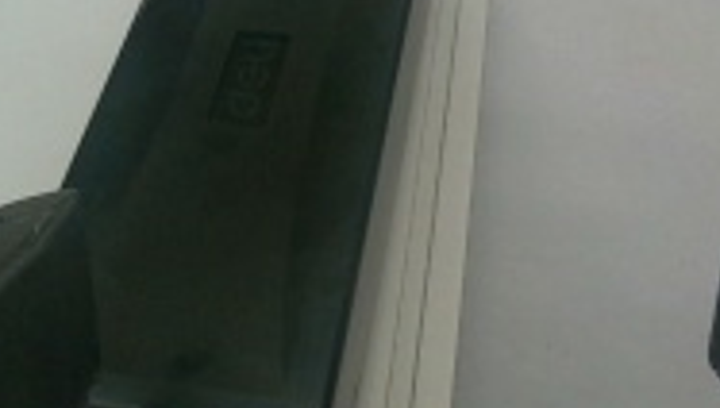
Need the closer of the surface at 671,128 and the surface at 132,306 to the camera.
surface at 132,306
Need the closer of the surface at 55,1 and the surface at 583,221 to the camera.
surface at 583,221
Need the closer of the surface at 321,394 and the surface at 702,375 to the camera.
surface at 321,394
Tell me the distance from the camera to the surface at 606,363. Give it in centimetres. Roughly is fine. Leave out the unit.
16
